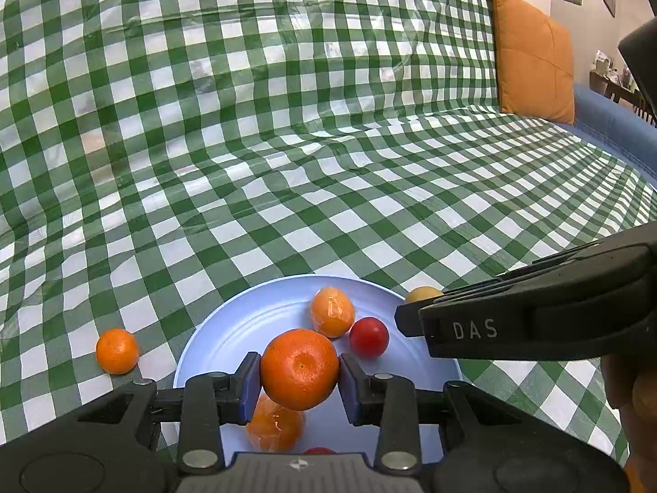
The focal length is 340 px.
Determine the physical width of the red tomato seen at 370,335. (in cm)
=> 3.0
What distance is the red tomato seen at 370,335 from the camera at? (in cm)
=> 24.3
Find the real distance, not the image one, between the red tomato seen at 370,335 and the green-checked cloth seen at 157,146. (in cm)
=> 41.4
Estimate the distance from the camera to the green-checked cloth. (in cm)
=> 45.0
